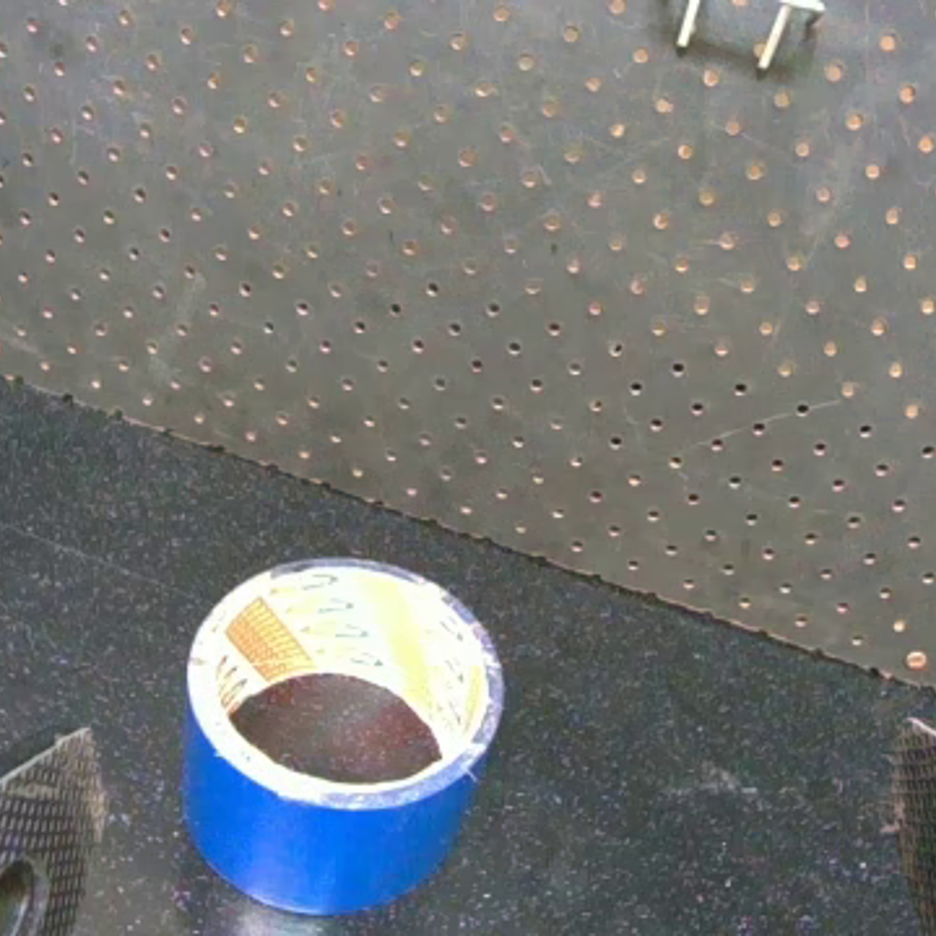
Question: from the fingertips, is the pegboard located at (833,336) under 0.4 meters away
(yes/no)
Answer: yes

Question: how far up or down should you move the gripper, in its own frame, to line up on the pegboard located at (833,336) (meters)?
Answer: down: 0.031 meters

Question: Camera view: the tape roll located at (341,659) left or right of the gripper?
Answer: left

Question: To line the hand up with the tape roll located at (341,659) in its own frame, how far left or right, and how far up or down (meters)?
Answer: left: 0.057 meters, then down: 0.123 meters

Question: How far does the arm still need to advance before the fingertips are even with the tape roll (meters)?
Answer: around 0.157 meters

